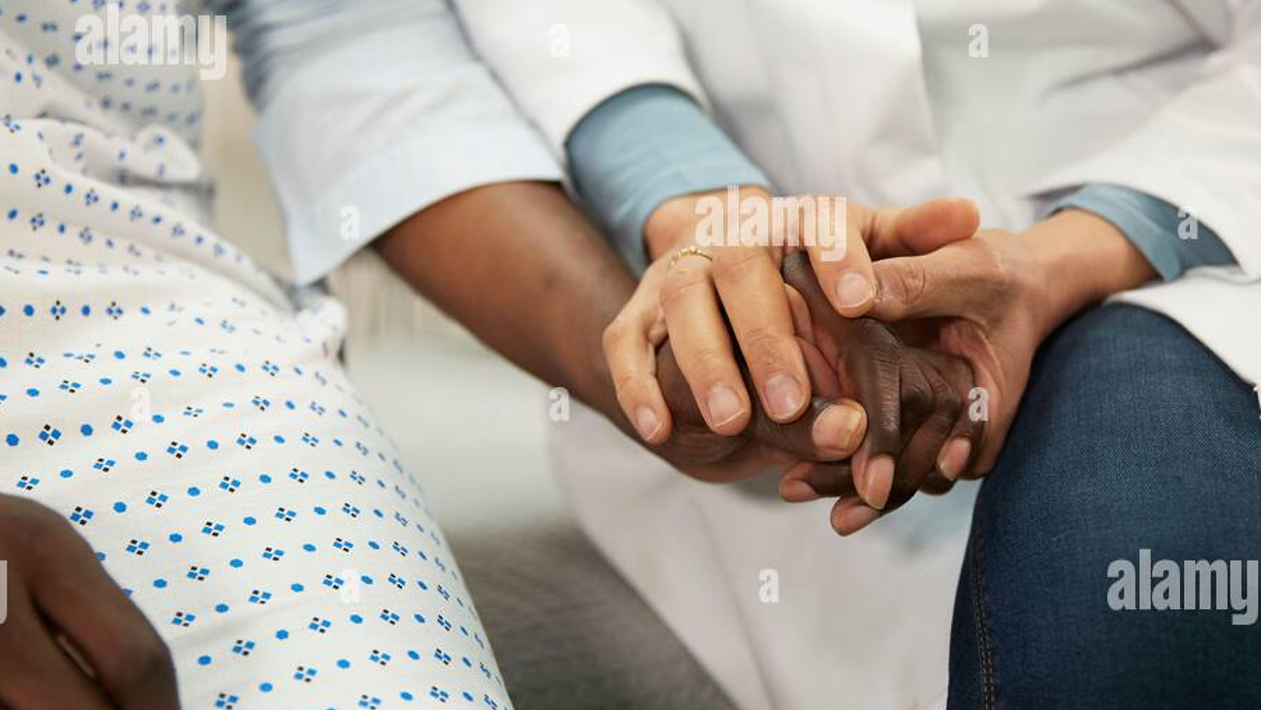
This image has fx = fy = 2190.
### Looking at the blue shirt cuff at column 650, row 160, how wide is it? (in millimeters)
89 mm

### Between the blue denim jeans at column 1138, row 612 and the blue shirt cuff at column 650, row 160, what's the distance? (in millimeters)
354 mm

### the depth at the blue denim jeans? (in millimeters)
901 mm

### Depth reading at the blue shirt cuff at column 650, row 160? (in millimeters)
1105 mm

